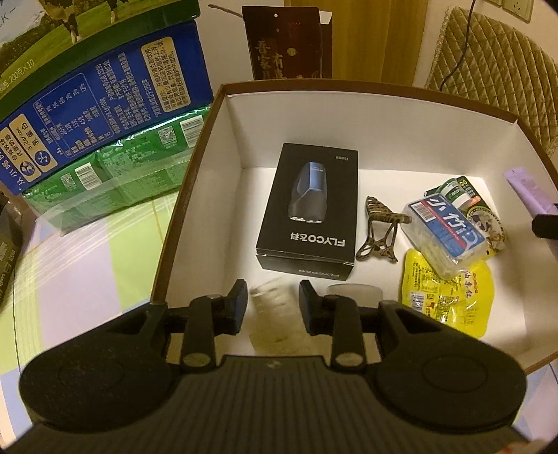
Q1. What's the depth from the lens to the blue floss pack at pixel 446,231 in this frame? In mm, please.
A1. 195

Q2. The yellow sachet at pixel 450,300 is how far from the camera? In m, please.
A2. 0.187

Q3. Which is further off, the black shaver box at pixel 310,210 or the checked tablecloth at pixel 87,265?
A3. checked tablecloth

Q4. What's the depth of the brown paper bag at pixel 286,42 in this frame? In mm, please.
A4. 263

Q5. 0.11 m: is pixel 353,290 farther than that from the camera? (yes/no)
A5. yes

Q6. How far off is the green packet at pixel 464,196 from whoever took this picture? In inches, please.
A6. 8.9

